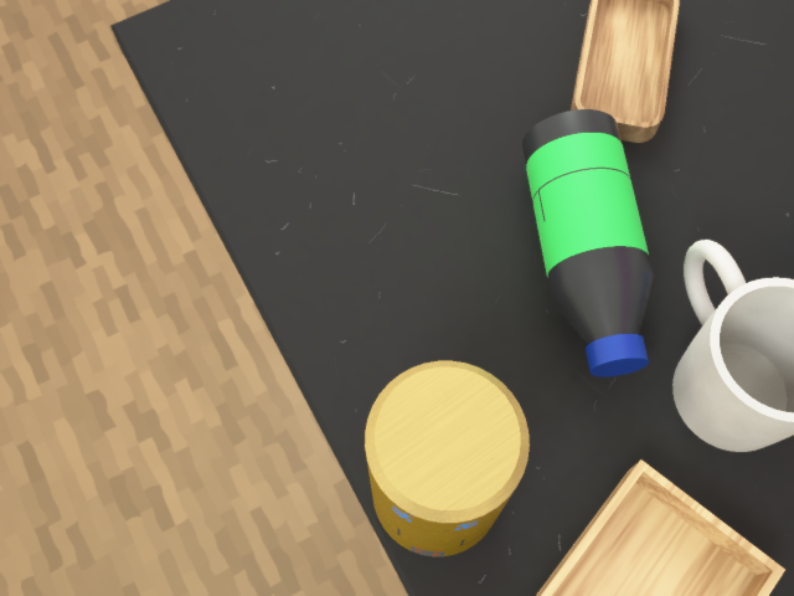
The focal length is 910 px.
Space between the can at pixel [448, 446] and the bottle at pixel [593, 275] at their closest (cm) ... 6.5cm
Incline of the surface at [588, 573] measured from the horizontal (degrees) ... 0°
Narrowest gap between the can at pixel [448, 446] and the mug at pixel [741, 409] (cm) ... 10.1cm
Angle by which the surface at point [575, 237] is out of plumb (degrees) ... 57°
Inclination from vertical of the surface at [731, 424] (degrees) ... 2°
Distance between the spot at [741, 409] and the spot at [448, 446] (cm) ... 15.2cm
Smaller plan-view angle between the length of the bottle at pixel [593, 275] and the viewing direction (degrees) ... 6°
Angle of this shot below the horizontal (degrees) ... 68°
